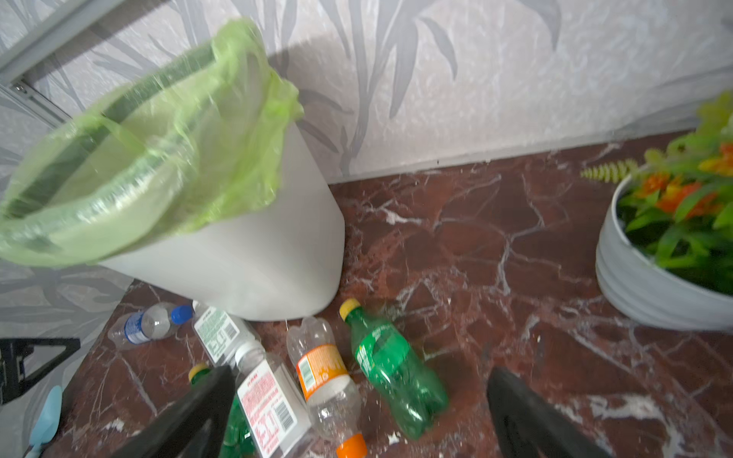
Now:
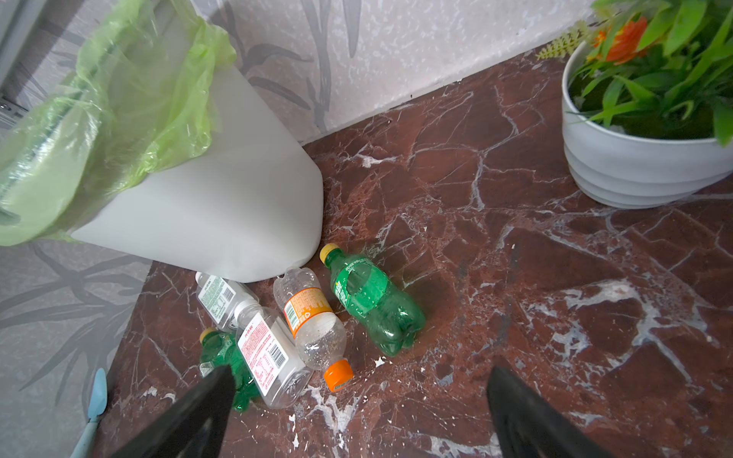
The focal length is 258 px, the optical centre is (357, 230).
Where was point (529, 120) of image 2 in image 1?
[555, 216]
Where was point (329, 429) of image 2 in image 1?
out of view
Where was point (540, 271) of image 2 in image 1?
[566, 371]
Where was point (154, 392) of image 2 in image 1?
[119, 426]
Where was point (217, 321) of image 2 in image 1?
[215, 359]
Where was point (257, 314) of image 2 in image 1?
[263, 361]
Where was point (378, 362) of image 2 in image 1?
[392, 438]
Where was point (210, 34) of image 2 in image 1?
[284, 92]
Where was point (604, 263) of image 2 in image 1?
[629, 375]
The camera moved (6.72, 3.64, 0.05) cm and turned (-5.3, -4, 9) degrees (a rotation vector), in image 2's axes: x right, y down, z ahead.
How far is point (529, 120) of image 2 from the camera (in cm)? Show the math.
Same point in image 1: (555, 216)
Lens distortion: small
With the camera's turn undone = (555, 216) rotated by (5.3, 4, -9) degrees = (582, 156)
Parallax in x = 582 - 529 = 53 px
Pixels from centre = 582 - 357 = 225 px
Depth = (focal length * move right - pixels from centre * move ahead) / parallax = (258 * 6.72 - 225 * 0.05) / 53 = (1733.76 - 11.25) / 53 = 1722.51 / 53 = 32.5 cm
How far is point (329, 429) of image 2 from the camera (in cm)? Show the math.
Same point in image 1: out of view, so can't triangulate
Depth ~ 30.3 cm
